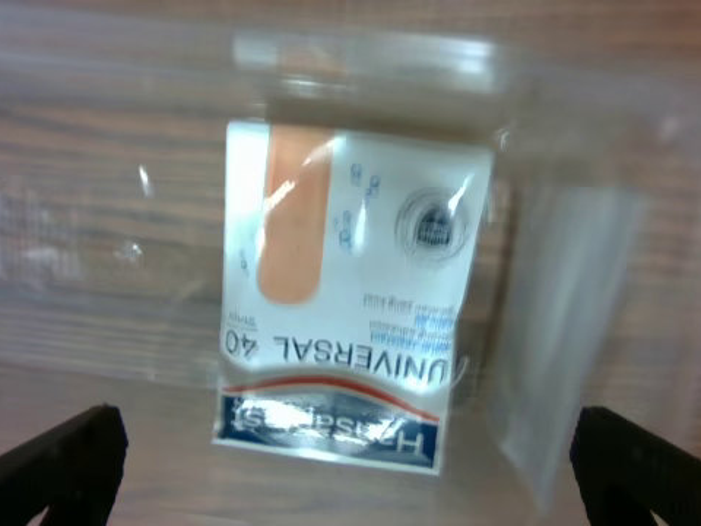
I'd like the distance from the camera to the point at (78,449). around 8.0 centimeters
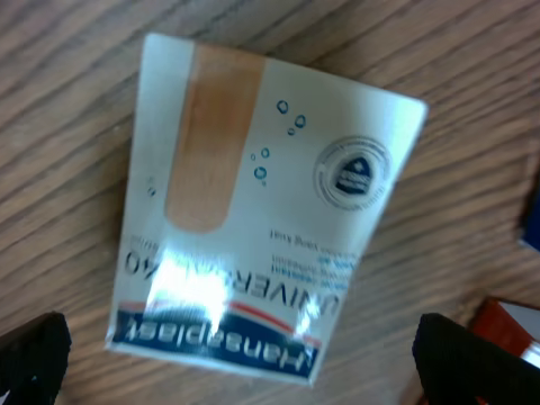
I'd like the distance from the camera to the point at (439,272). around 17.2 centimeters
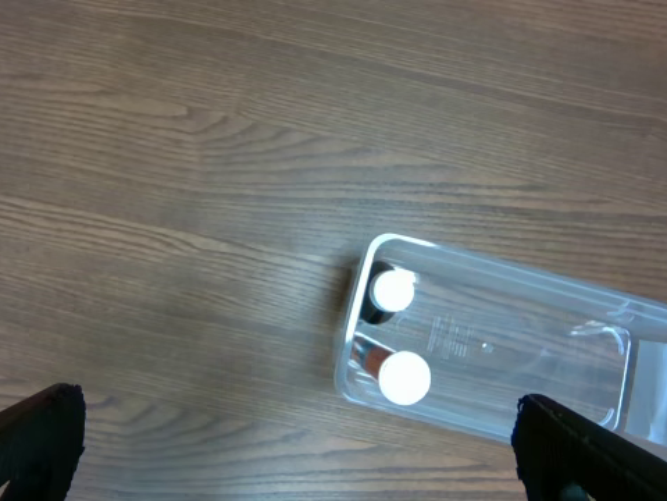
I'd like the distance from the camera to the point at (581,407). around 46.6 centimeters
